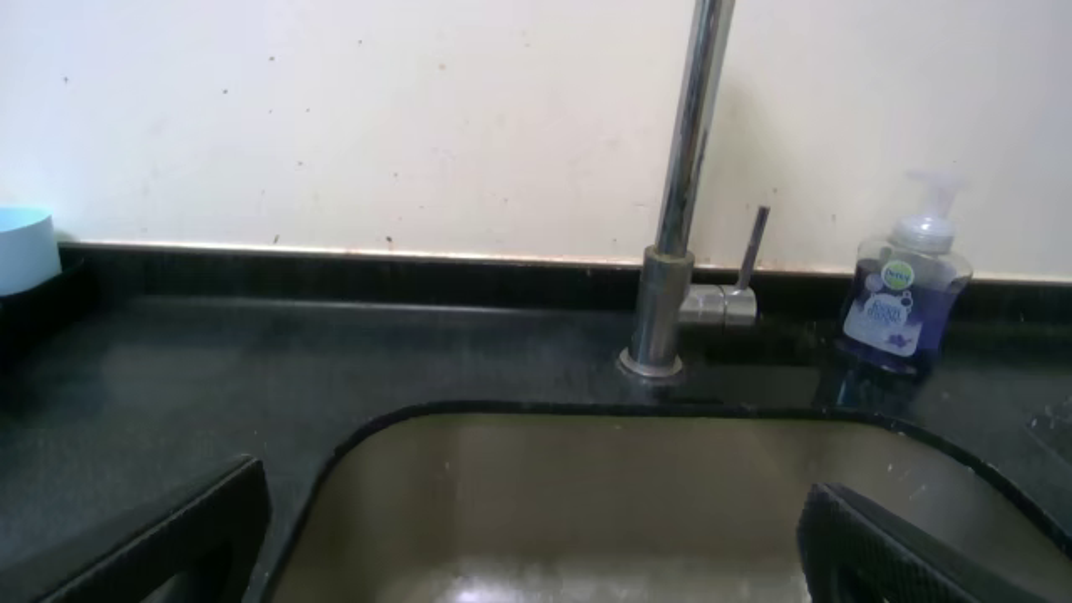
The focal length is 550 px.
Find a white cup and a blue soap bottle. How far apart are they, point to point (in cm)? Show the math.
White cup: at (27, 240), depth ≈ 42.6 cm
Blue soap bottle: at (910, 282), depth ≈ 47.4 cm
Offset in the image plane ≈ 72.4 cm
Depth offset = 47.4 - 42.6 = 4.8 cm
Straight-line distance = √(offset in the image plane² + depth offset²) = √(72.4² + 4.8²) = 72.6 cm
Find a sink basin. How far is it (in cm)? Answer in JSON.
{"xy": [478, 508], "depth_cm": 38.3}
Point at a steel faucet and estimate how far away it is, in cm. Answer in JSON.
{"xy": [675, 302], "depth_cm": 42.7}
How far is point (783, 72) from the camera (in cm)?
49.1
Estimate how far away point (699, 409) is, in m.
0.414
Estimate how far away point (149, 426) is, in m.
0.364
